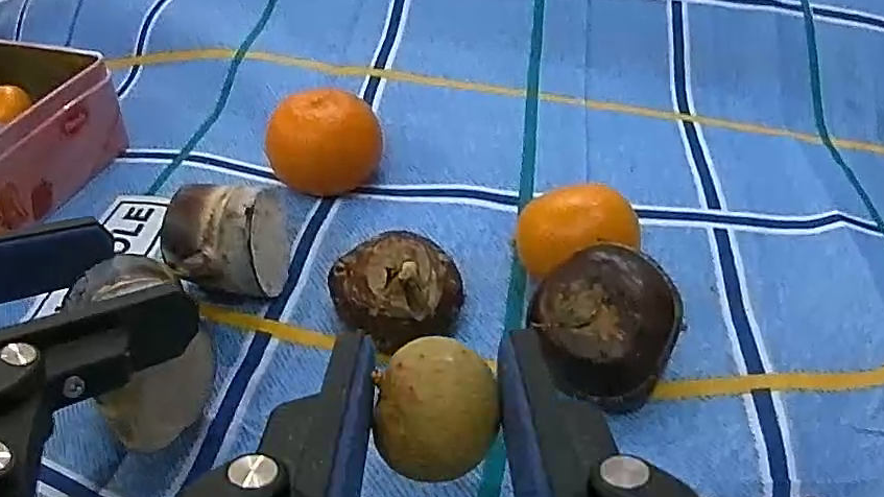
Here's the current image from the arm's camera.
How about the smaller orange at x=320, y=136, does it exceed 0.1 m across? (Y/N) N.
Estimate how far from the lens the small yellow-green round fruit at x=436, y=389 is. The depth of the small yellow-green round fruit at x=436, y=389 is 0.108 m.
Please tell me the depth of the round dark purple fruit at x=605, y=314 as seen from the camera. From the look of it, the round dark purple fruit at x=605, y=314 is 0.164 m from the camera.
